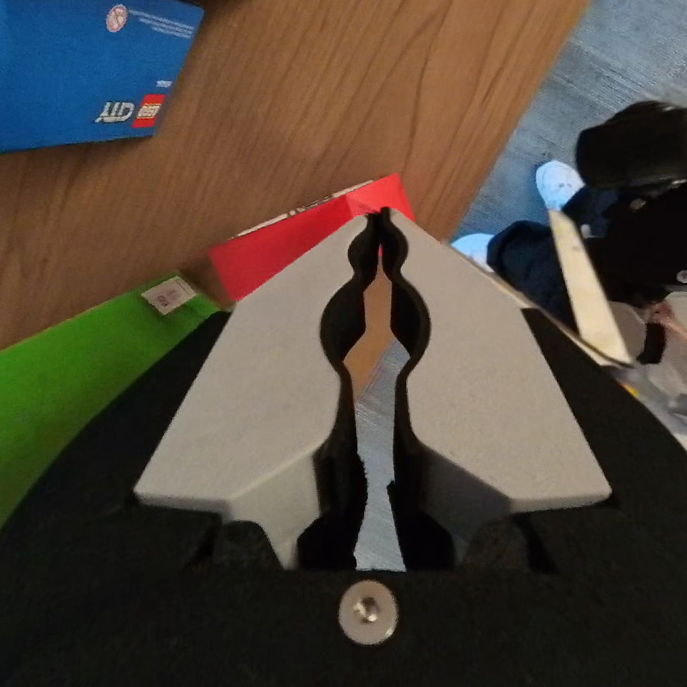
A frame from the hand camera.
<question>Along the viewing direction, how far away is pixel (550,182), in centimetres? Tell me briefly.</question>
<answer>The distance from the camera to pixel (550,182) is 126.0 centimetres.</answer>
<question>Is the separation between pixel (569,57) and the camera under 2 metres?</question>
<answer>yes</answer>
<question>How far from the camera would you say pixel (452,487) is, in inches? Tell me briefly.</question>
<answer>Pixel (452,487) appears at a camera distance of 2.8 inches.</answer>
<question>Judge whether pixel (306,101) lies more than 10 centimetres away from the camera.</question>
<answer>yes</answer>
